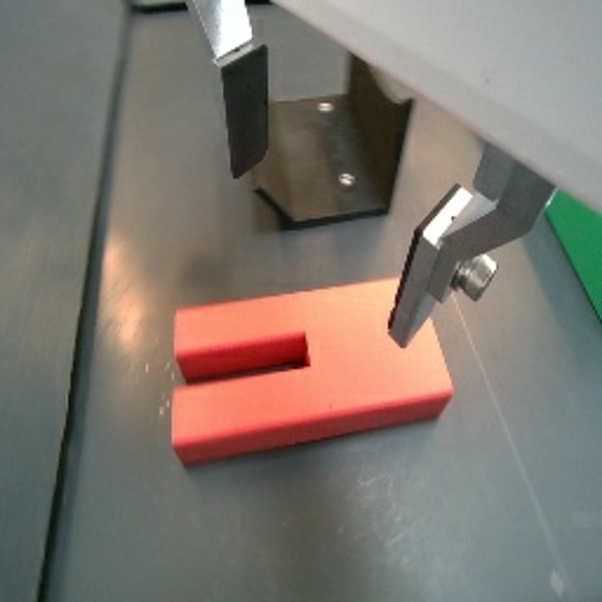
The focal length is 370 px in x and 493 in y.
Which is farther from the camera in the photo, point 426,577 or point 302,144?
point 302,144

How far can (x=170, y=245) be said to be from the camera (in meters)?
0.274

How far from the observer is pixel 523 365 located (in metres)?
0.233

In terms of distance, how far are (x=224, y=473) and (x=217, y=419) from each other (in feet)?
0.091

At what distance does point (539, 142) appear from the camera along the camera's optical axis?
59mm

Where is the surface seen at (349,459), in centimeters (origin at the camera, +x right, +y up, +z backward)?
(3.1, -6.6, -20.6)

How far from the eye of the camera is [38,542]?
174 millimetres

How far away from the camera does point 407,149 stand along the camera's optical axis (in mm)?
328

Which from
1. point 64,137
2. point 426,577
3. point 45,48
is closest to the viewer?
point 426,577

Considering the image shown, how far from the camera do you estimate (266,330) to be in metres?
0.214

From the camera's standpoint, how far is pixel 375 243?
0.278 meters

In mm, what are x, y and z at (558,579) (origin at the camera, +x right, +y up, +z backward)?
(131, -103, -181)

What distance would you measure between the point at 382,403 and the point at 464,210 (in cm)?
10.8

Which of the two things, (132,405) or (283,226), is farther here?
(283,226)

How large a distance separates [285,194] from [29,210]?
17.3cm

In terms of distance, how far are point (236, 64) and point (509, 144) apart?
0.379 feet

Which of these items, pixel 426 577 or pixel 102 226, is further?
pixel 102 226

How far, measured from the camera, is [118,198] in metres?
0.296

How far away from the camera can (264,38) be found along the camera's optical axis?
1.352 feet

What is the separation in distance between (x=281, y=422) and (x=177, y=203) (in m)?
0.172

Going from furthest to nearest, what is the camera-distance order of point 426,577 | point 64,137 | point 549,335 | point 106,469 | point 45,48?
point 45,48, point 64,137, point 549,335, point 106,469, point 426,577

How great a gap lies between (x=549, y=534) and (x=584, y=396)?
0.075 meters

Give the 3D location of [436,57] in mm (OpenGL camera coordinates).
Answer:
(25, 33, -64)
